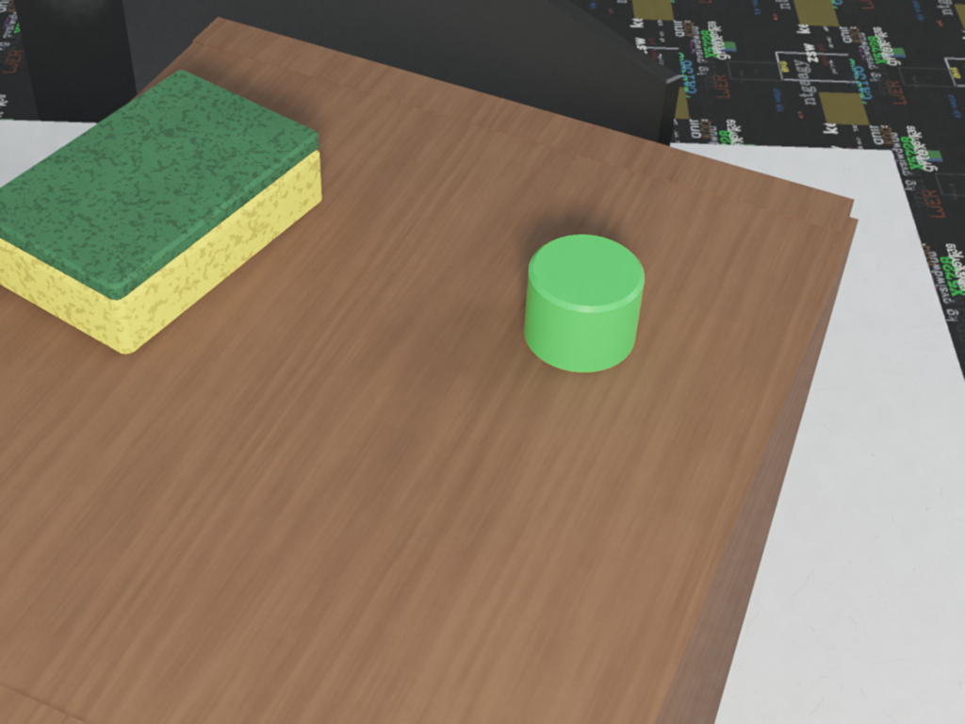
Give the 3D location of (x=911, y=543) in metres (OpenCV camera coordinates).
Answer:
(0.294, 0.124, 0.994)

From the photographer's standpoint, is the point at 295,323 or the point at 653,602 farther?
the point at 295,323

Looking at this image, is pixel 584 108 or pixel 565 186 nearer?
pixel 565 186

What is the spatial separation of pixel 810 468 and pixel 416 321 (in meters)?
0.68

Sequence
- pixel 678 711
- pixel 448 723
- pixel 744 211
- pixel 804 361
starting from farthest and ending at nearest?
pixel 744 211, pixel 804 361, pixel 678 711, pixel 448 723

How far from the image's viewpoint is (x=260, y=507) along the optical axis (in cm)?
36.8

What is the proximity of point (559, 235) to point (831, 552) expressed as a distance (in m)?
0.60

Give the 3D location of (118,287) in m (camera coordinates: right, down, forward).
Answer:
(-0.096, -0.020, 0.385)

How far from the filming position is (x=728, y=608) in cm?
47.0

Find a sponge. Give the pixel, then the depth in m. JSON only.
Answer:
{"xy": [154, 207], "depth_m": 0.407}

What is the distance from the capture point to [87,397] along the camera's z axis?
1.287ft

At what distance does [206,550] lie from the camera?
35.8cm

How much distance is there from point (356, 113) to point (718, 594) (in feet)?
0.67

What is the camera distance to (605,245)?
1.332 feet

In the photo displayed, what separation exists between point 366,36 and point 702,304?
383 millimetres

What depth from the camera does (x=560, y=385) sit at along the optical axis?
0.40m

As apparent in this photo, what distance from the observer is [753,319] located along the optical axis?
42.4 cm

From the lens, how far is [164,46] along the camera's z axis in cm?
98.4
